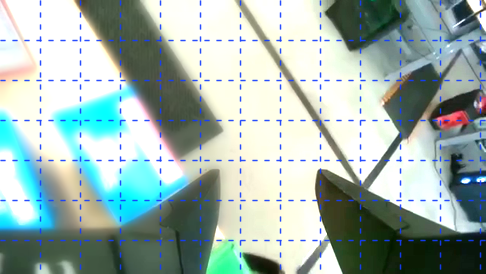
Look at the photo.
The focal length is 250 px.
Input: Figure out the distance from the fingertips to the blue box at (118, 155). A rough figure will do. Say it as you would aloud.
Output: Eight centimetres
